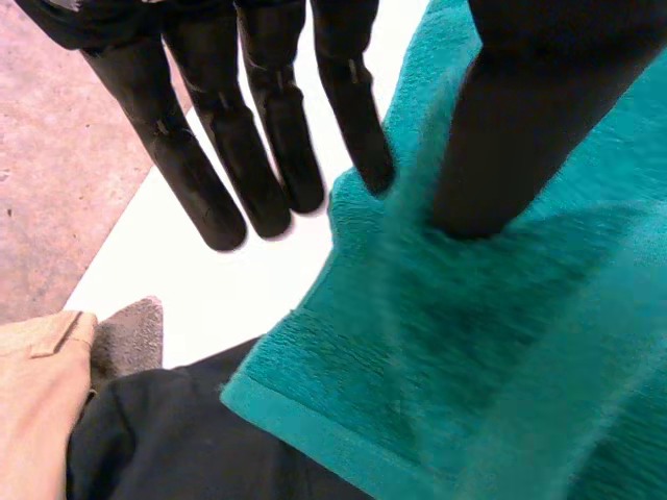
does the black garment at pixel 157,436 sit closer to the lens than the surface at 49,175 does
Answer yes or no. Yes.
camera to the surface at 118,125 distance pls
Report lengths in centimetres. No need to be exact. 51
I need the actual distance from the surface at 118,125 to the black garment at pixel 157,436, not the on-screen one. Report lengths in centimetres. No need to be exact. 44
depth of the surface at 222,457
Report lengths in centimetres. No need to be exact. 18
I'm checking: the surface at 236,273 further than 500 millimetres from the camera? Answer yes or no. No.
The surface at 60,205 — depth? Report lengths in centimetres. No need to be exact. 48
